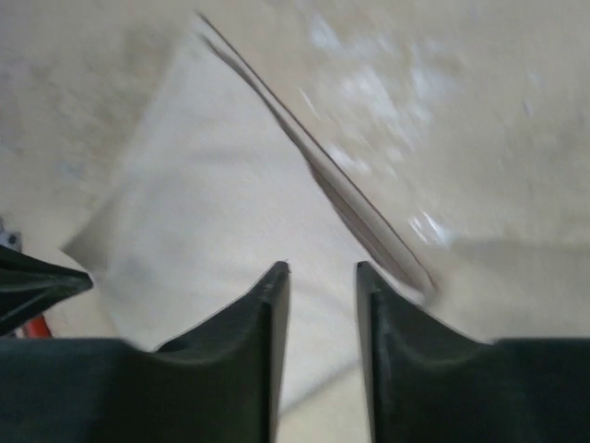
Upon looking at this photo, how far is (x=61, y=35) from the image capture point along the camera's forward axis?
42.3cm

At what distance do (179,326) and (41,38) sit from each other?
350 millimetres

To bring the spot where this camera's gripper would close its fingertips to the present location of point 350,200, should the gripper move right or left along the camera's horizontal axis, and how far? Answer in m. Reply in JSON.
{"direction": "right", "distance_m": 0.022}

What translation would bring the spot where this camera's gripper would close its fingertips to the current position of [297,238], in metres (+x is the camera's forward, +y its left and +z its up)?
(0.107, 0.008, 0.007)

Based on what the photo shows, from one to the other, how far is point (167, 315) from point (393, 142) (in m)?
0.239

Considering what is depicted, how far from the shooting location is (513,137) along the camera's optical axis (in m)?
0.178

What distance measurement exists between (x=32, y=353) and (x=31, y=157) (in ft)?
1.747

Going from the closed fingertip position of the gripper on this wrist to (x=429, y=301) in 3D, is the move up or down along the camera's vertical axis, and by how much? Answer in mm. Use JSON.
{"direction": "down", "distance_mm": 24}

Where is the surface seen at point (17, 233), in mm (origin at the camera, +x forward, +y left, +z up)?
(514, 340, -14)

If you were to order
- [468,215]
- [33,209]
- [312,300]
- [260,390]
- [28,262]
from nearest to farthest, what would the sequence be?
[260,390] < [468,215] < [312,300] < [28,262] < [33,209]

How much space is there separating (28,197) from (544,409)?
574mm

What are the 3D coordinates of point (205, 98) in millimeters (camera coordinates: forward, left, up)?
(301, 65, 90)

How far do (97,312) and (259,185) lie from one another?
0.249 m

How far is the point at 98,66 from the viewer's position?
1.267 ft

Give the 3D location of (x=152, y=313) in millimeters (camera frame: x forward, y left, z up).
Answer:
(356, 123, -80)

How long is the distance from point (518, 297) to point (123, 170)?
330mm

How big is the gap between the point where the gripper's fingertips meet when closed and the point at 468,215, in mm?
90

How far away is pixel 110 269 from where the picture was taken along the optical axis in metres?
0.393

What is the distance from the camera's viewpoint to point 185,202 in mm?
321

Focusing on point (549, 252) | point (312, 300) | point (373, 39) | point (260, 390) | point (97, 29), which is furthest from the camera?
point (97, 29)

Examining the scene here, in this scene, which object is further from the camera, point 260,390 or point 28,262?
point 28,262

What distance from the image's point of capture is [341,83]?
0.760ft

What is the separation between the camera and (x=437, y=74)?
0.649 ft

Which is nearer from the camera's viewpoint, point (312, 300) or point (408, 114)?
point (408, 114)

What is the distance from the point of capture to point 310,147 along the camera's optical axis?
24.7 cm

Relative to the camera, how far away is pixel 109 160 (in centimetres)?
38.4

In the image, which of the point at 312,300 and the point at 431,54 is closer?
the point at 431,54
